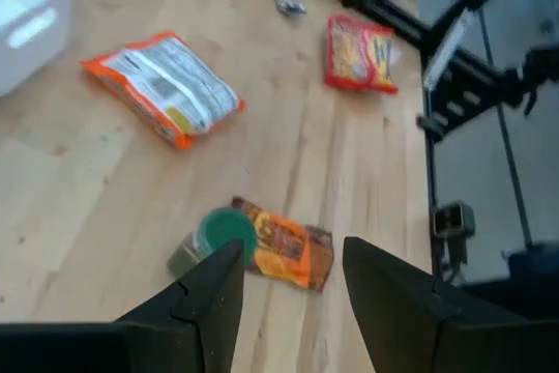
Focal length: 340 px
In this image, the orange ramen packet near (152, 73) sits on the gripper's left.
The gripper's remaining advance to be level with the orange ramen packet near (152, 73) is 0.285 m.
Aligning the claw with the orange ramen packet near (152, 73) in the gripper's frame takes 0.127 m to the left and 0.051 m up.
